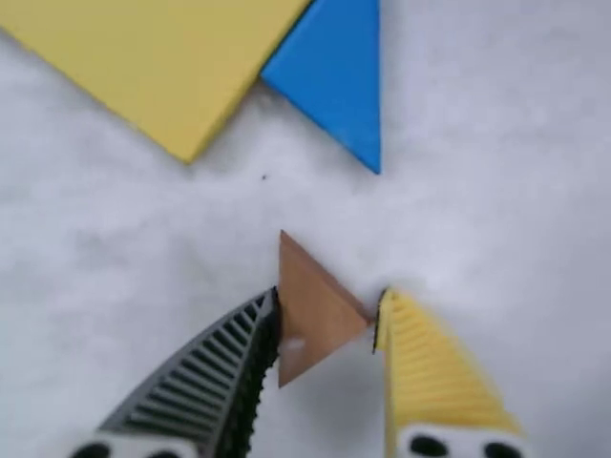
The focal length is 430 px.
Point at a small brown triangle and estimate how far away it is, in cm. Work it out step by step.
Location: (305, 296)
Edges: (282, 309), (365, 308)
Apparent size = sqrt((365 - 282)**2 + (309 - 308)**2) = 83 px
True size ~ 2.3 cm
Depth = focal length * true size / apparent size = 430 * 2.3 / 83 = 11.9 cm
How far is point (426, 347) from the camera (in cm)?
10.0
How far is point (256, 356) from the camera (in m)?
0.10
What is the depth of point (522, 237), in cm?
11.2
